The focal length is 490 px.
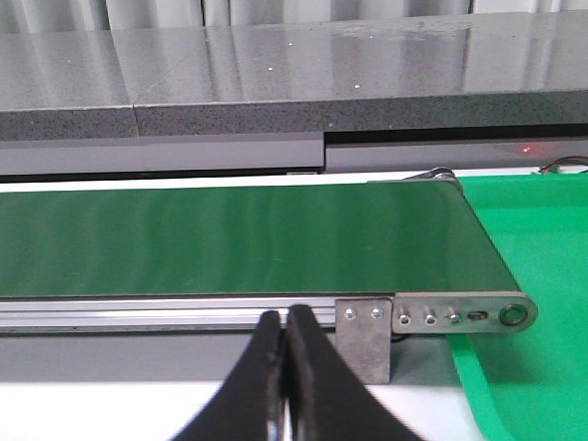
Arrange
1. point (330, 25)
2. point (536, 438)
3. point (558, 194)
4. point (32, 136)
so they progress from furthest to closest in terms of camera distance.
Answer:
point (330, 25) → point (32, 136) → point (558, 194) → point (536, 438)

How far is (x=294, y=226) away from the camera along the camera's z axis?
363 mm

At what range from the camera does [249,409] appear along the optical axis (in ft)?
0.241

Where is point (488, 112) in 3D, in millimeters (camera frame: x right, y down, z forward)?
(219, -122, 562)

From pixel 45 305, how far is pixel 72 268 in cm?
3.3

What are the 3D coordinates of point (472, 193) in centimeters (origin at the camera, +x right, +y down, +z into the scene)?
(18.1, -2.8, 50.4)

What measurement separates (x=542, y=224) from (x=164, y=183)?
1.387ft

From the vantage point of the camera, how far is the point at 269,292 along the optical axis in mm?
299

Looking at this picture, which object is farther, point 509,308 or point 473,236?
point 473,236

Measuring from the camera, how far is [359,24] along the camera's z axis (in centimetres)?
103.5

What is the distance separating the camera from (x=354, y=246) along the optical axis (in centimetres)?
33.8

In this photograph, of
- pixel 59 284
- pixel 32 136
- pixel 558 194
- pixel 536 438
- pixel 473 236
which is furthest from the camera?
pixel 32 136

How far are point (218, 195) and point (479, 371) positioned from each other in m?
0.237

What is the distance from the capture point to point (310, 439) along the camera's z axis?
6.7 cm

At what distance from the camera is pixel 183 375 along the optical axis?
0.337m

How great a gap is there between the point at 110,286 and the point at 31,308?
0.157 ft

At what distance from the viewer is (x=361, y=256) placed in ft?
1.072

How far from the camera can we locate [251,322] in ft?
0.994

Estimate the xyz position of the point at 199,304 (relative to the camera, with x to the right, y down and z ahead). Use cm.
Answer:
(-5.8, 5.1, 29.8)

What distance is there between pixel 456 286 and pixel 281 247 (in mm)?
116

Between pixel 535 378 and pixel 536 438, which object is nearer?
pixel 536 438

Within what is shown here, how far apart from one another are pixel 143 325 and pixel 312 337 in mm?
236

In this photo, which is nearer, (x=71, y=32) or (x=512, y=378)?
(x=512, y=378)
